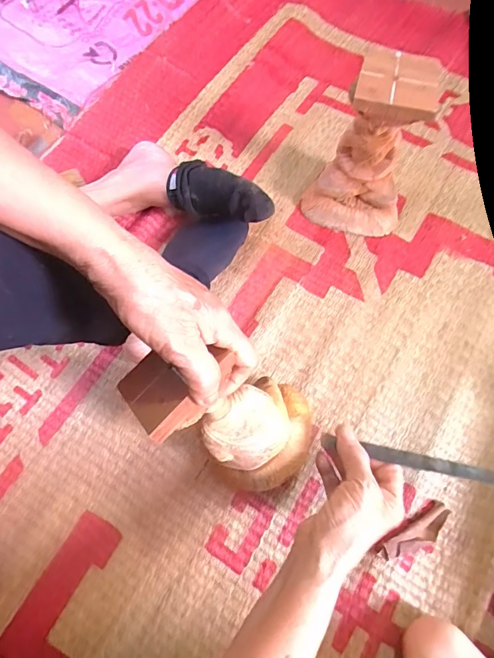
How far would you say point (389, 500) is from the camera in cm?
35.7

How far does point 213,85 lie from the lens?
2.067 feet

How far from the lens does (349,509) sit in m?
0.337

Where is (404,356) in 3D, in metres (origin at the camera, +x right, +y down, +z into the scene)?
(0.181, 0.032, 0.493)

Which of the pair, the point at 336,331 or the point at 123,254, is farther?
the point at 336,331

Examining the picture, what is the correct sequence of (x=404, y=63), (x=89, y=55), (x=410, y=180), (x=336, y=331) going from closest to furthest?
(x=404, y=63) → (x=336, y=331) → (x=410, y=180) → (x=89, y=55)

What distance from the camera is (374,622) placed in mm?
399

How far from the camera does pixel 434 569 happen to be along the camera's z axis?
41.9 cm

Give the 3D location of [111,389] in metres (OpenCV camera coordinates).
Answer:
(-0.155, 0.069, 0.489)

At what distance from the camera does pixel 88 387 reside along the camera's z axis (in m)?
0.491

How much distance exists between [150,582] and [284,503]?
0.150 meters

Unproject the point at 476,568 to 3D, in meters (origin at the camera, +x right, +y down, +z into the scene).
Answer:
(0.218, 0.228, 0.408)

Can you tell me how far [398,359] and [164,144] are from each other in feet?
1.404

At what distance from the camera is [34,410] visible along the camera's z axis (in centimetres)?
47.8

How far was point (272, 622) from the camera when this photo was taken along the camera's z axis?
298mm

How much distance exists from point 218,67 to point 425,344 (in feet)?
1.647

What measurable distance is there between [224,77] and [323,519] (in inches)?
23.99

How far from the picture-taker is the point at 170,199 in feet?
1.634

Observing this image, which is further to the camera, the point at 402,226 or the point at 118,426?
the point at 402,226

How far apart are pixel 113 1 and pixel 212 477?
743mm

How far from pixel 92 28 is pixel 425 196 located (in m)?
0.571

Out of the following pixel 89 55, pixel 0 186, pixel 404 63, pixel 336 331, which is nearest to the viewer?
pixel 0 186

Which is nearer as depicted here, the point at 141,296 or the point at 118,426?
the point at 141,296
